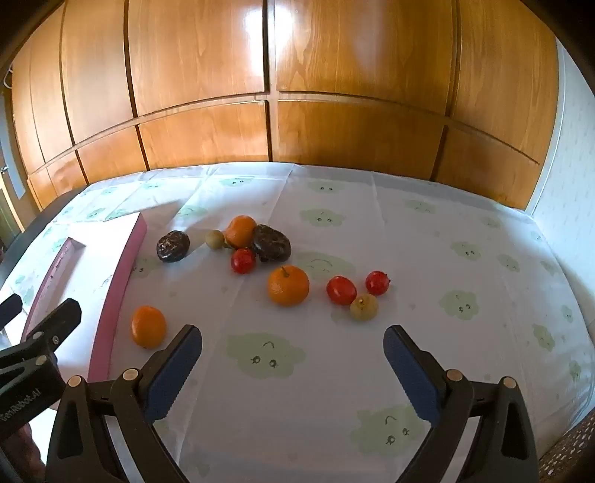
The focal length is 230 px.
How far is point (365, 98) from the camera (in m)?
0.356
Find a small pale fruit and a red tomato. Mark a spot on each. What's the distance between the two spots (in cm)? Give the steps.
Small pale fruit: at (364, 307), depth ≈ 19.8 cm
Red tomato: at (341, 291), depth ≈ 21.4 cm
Difference across the image ≈ 2.3 cm
Depth difference = 21.4 - 19.8 = 1.6 cm
Distance = sqrt(difference across the image^2 + depth difference^2) = sqrt(2.3^2 + 1.6^2) = 2.8 cm
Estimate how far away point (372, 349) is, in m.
0.187
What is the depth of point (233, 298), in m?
0.225
